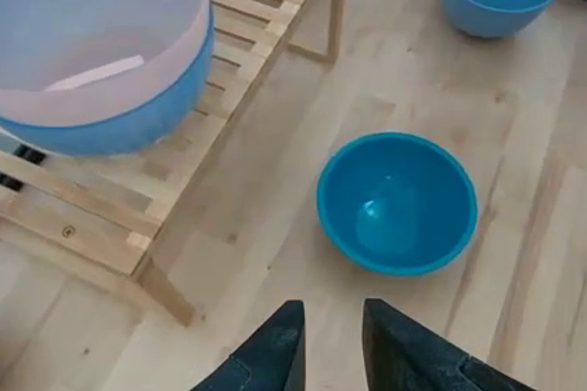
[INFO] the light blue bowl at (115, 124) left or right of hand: left
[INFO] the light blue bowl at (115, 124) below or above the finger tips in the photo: above
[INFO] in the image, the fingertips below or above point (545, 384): above
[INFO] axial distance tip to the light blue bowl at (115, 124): 180 millimeters
